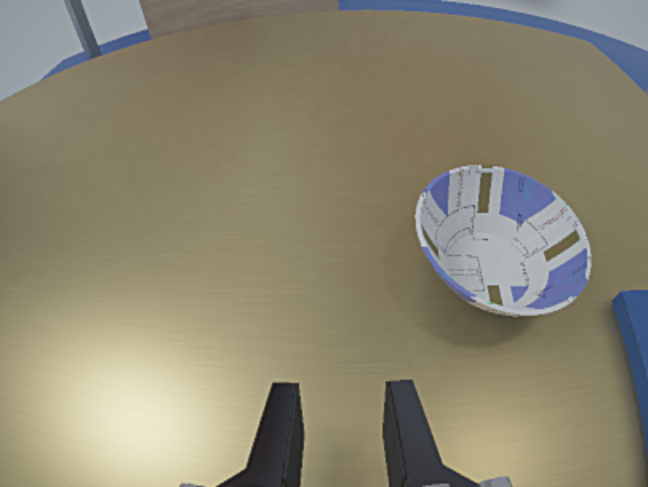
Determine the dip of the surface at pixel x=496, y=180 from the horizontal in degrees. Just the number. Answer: 65
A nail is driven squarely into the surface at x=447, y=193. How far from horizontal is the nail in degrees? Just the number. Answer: 27
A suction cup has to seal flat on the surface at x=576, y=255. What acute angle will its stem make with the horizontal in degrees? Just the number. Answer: 25
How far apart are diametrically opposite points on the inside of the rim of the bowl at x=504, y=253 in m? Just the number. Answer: 0.103
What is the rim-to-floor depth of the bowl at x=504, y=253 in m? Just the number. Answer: 0.039
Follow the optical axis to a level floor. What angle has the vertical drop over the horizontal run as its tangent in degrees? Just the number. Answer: 52
